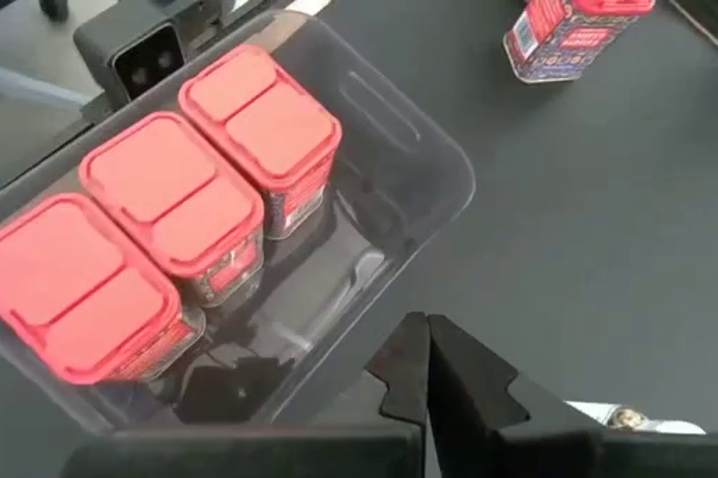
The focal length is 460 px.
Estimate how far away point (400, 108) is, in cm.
23.0
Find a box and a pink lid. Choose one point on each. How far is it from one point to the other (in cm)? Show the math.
Box: at (158, 179), depth ≈ 18.2 cm
Pink lid: at (59, 273), depth ≈ 16.3 cm
Gap across the image ≈ 4.5 cm
Depth gap = 18.2 - 16.3 = 1.9 cm
Straight-line distance = √(gap across the image² + depth gap²) = √(4.5² + 1.9²) = 4.9 cm
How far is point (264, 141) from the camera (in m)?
0.201
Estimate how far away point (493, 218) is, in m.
0.318
